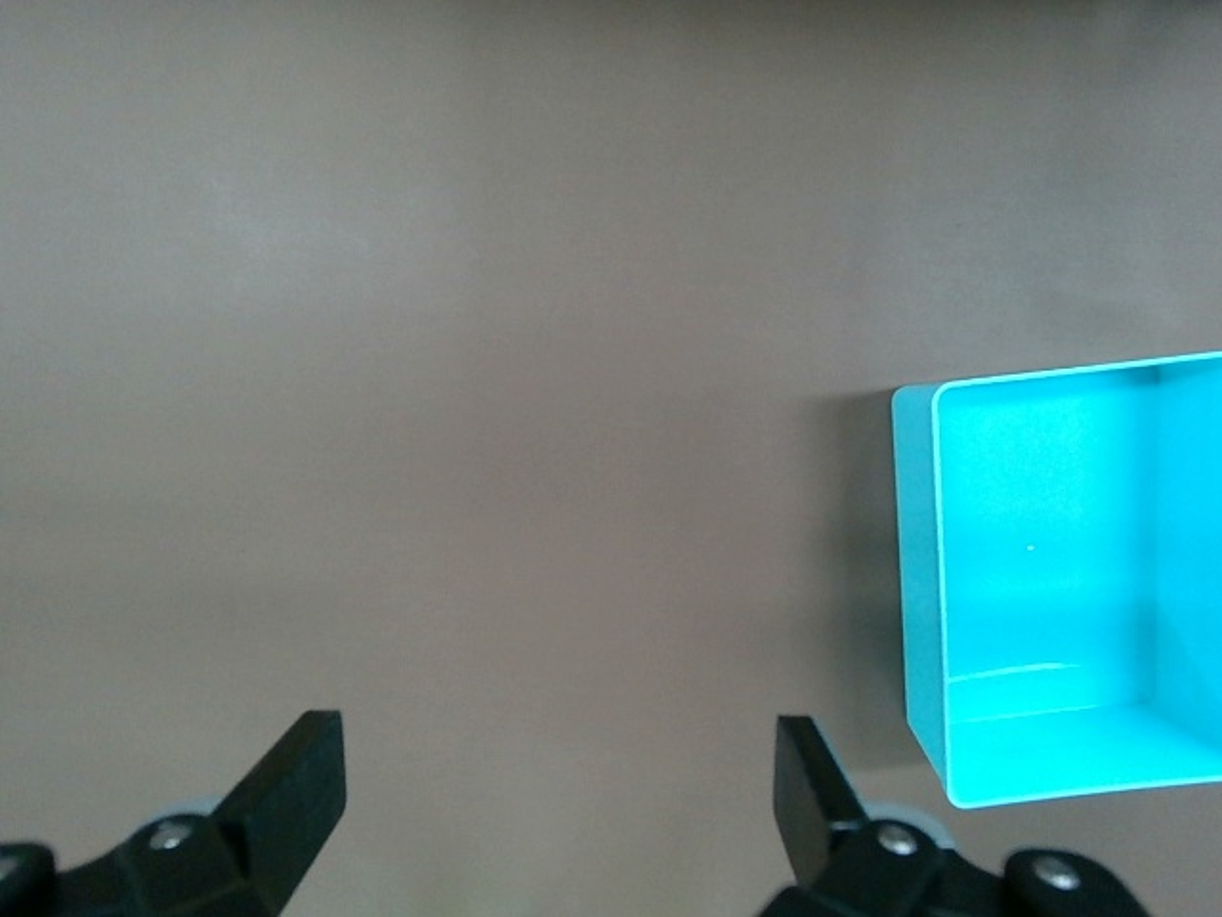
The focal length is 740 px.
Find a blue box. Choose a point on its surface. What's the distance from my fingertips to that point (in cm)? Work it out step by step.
Where the fingertips would meet: pixel (567, 730), depth ≈ 16.4 cm
Blue box: pixel (1058, 491), depth ≈ 61.6 cm
Forward = object depth - fingertip depth = 61.6 - 16.4 = 45.2 cm
Right of the fingertips ≈ 38.3 cm
Down from the fingertips ≈ -3.4 cm
Straight-line distance = sqrt(forward^2 + right^2 + down^2) = sqrt(45.2^2 + 38.3^2 + (-3.4)^2) = 59.3 cm
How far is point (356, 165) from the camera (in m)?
0.57
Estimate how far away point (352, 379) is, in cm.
59.6
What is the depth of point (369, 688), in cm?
63.7
